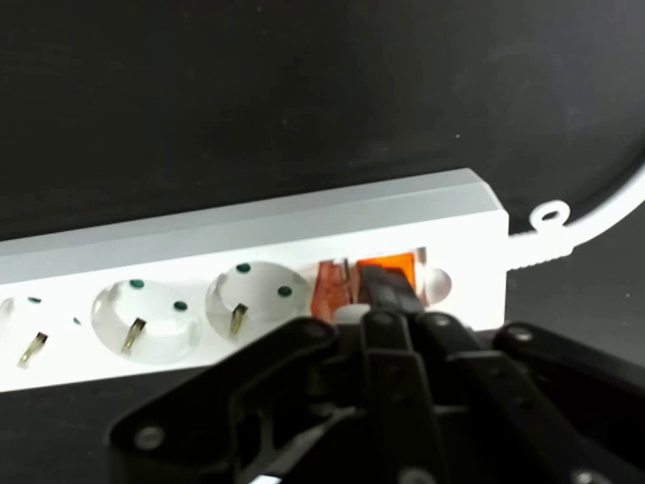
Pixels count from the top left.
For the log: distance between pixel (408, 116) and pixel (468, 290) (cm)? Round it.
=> 7 centimetres
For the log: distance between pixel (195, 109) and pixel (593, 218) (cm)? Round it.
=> 16 centimetres
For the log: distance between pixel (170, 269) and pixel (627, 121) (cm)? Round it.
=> 17 centimetres
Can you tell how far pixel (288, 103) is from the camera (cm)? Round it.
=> 18 centimetres
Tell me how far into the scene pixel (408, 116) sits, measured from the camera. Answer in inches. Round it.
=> 7 inches
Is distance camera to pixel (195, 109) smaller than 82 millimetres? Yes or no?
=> No
